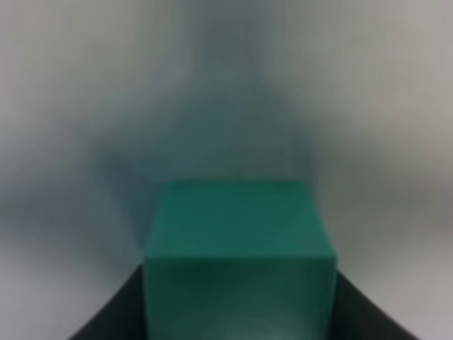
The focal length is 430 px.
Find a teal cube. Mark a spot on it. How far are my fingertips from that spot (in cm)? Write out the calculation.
Where the fingertips would meet: at (242, 277), depth ≈ 12.4 cm
Teal cube: at (238, 248), depth ≈ 9.2 cm
Ahead = object depth - fingertip depth = 9.2 - 12.4 = -3.2 cm
Right of the fingertips ≈ -0.2 cm
Down from the fingertips ≈ -1.4 cm
Distance = sqrt(ahead^2 + right^2 + down^2) = sqrt((-3.2)^2 + (-0.2)^2 + (-1.4)^2) = 3.5 cm
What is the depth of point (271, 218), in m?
0.11
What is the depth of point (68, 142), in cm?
12.2
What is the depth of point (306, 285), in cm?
9.4
